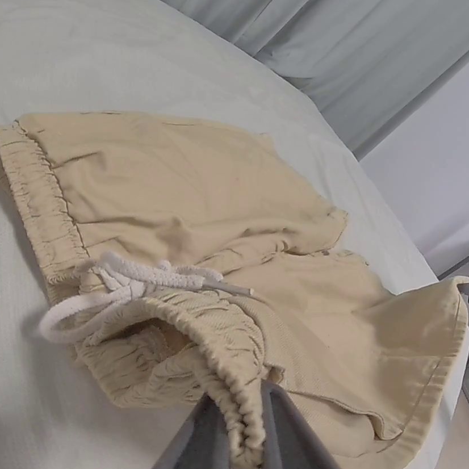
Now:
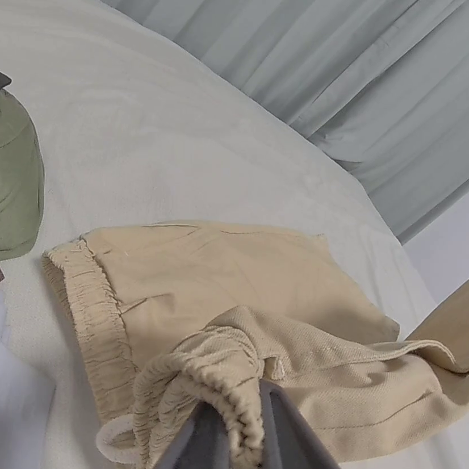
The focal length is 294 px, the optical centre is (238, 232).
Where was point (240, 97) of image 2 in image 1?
[177, 16]
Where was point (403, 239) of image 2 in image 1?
[357, 154]
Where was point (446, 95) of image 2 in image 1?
[393, 8]
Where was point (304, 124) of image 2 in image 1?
[248, 41]
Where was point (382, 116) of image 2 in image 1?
[329, 30]
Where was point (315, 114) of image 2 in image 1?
[259, 32]
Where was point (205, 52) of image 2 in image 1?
out of view
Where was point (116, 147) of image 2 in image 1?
[47, 55]
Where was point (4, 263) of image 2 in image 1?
out of view
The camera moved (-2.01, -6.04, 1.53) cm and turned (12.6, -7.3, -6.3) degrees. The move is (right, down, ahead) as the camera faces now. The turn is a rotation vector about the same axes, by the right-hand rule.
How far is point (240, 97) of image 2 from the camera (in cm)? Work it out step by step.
In image 1: (177, 16)
Lens distortion: too large to triangulate
Depth by eye ≈ 100.6 cm
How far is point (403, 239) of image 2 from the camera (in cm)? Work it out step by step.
In image 1: (357, 154)
Lens distortion: too large to triangulate
Depth by eye ≈ 201.7 cm
